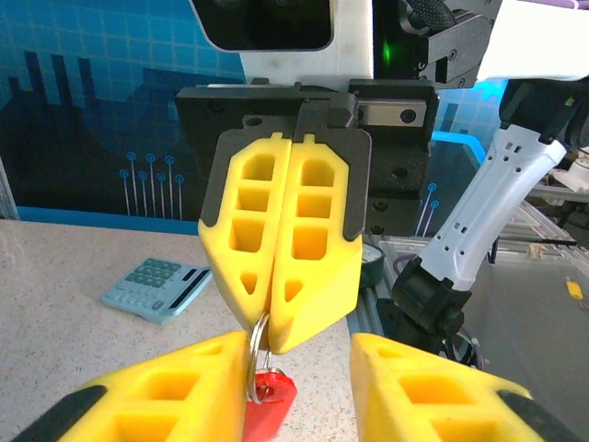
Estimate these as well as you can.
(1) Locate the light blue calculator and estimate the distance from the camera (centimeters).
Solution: <157, 288>, 54 cm
